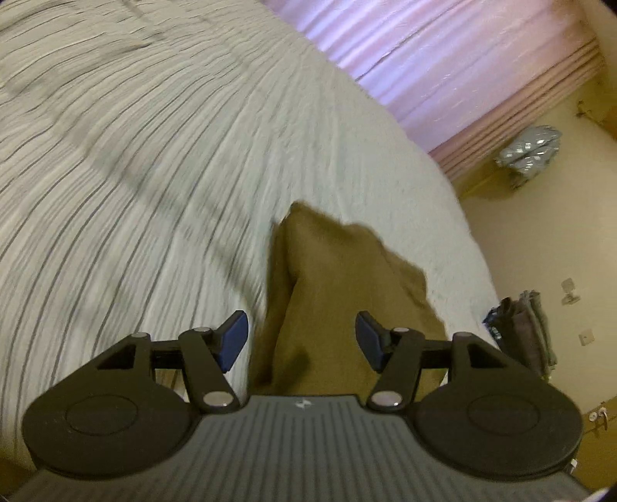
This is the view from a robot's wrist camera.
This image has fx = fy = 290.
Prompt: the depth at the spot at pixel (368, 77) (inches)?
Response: It's about 48.6 in away.

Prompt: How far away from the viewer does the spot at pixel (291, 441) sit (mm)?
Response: About 48 mm.

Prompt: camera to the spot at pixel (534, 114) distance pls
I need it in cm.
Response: The camera is 141.0 cm from the spot at pixel (534, 114).

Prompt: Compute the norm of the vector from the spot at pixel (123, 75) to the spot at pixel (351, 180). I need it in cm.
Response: approx 39.7 cm

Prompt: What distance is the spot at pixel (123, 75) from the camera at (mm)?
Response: Maybe 220 mm.

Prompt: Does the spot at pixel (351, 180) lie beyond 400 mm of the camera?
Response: Yep

